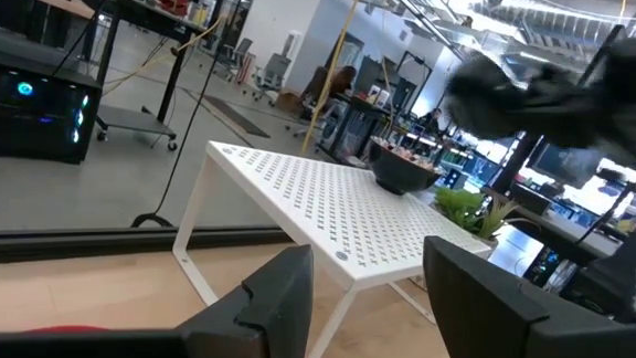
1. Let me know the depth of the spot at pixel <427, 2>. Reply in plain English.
Depth: 4.11 m.
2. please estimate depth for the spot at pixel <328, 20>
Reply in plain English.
Maybe 4.66 m.
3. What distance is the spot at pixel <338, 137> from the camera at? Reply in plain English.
About 4.16 m.
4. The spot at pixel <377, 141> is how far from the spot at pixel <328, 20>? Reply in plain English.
Around 4.62 m, point to point.
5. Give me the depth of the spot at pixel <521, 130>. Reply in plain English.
Depth: 0.40 m.
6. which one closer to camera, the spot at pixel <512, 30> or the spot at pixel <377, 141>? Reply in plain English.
Looks like the spot at pixel <377, 141>.
